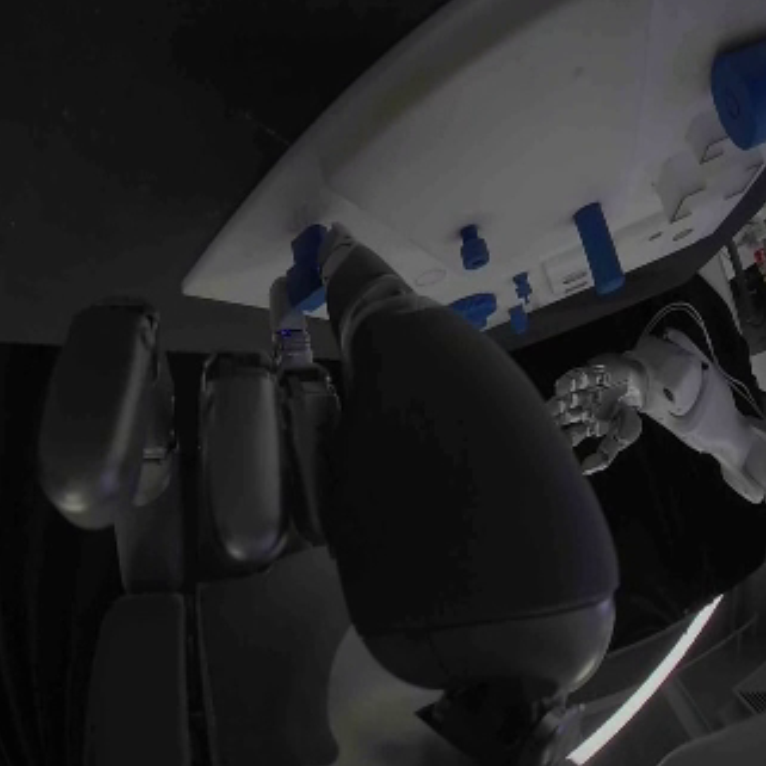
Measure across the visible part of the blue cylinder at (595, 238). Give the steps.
Physical size ~ 3.8 cm
Edges: (585, 208), (613, 292)
Size in the image = sqrt((613 - 585)**2 + (292 - 208)**2) = 89 px
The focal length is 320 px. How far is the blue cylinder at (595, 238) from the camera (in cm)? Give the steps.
Distance from the camera = focal length * physical size / size in the image = 320 * 3.8 / 89 = 13.7 cm
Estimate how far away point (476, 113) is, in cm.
8.1
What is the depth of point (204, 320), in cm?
22.0
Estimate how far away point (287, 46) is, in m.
0.074
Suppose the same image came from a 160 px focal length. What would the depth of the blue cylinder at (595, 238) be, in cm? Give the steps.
Distance from the camera = focal length * physical size / size in the image = 160 * 3.8 / 89 = 6.8 cm
